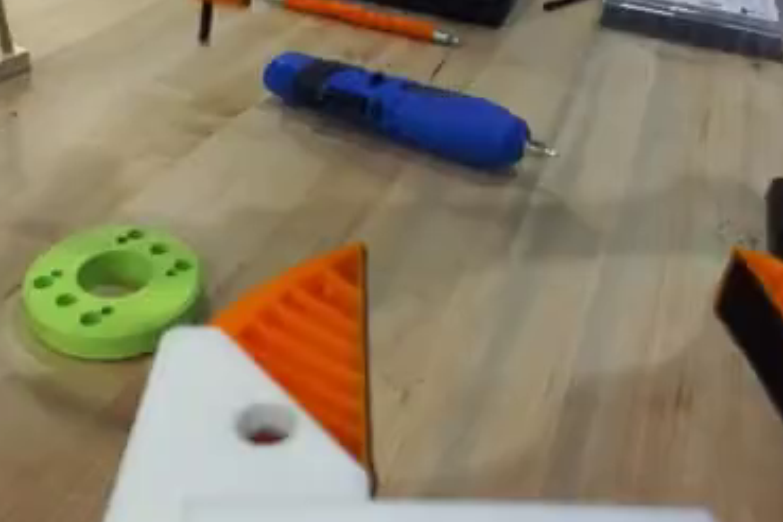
The blue screwdriver is approximately 4.0 cm in width.
Along its longest axis, the blue screwdriver measures 22.1 cm.
Looking through the camera, the blue screwdriver is about 53.2 cm away.
From the lens, the green disc @ [111, 289] is about 41.1 cm away.
